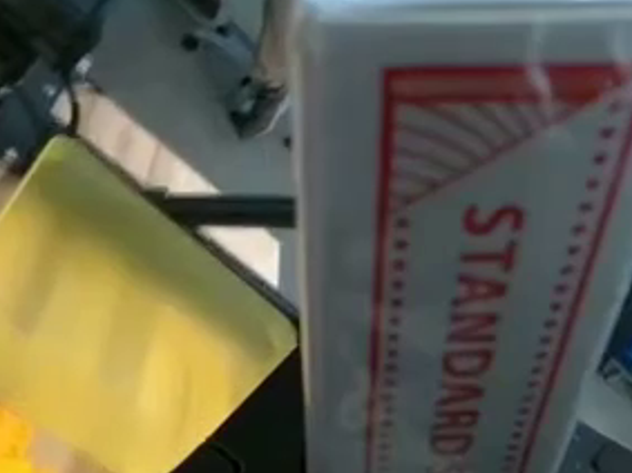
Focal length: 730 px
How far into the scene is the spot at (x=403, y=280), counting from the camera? 0.044m
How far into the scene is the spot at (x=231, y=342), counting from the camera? 0.640m
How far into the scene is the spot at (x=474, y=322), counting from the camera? 0.046m
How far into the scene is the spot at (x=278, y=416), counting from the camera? 0.080m
